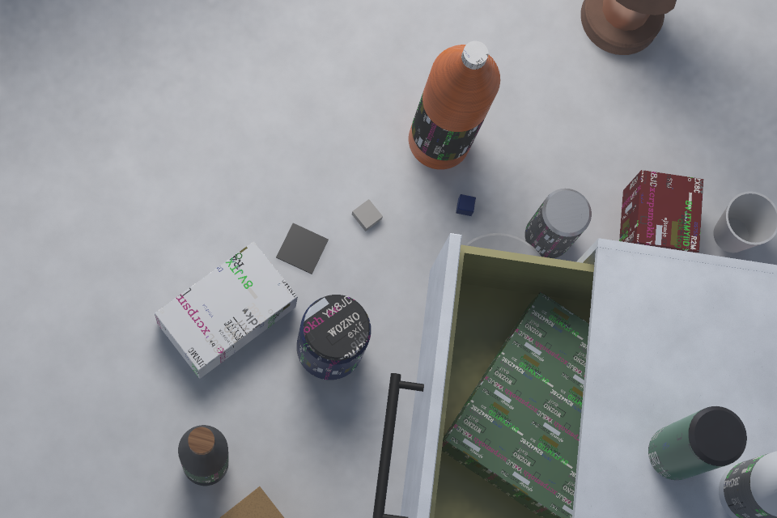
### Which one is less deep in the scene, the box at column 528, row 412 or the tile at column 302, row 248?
The box.

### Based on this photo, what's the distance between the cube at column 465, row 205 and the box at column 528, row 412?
About 0.52m.

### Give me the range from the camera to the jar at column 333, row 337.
About 1.73m.

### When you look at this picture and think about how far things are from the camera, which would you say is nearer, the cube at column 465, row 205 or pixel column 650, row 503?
Pixel column 650, row 503.

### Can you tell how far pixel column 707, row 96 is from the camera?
About 2.02m.

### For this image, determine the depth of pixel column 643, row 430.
About 1.36m.

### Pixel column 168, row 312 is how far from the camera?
About 1.80m.

